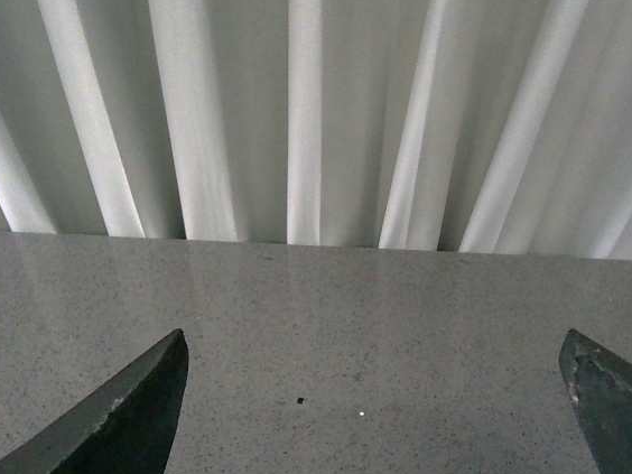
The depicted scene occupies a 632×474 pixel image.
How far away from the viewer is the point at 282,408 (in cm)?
40.8

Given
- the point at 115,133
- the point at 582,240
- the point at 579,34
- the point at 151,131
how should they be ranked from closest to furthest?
the point at 579,34 < the point at 115,133 < the point at 151,131 < the point at 582,240

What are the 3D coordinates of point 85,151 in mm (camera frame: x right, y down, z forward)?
(-301, -111, 595)

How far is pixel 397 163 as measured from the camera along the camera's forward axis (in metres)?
0.584

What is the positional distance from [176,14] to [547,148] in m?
0.466

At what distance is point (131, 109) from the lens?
56.8 cm

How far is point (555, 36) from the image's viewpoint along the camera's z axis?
47.4 centimetres

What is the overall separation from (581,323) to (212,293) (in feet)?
1.468

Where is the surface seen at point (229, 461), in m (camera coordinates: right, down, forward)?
(-0.072, 0.185, 0.363)

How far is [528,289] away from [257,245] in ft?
1.234

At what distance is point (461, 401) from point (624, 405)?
1.218ft

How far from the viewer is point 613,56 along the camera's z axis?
0.506m

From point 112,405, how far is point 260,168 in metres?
0.567

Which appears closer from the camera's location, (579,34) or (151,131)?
(579,34)

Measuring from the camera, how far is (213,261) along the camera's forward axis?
61.9cm

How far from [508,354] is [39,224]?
2.181ft

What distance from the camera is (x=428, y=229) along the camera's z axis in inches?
24.90

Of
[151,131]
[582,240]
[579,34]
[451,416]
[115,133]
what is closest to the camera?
[451,416]

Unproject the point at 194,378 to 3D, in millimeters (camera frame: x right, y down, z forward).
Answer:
(-120, 140, 439)

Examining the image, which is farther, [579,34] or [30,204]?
[30,204]

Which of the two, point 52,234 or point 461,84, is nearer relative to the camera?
point 461,84

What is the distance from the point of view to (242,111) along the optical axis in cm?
57.5

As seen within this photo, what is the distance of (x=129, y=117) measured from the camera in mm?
569
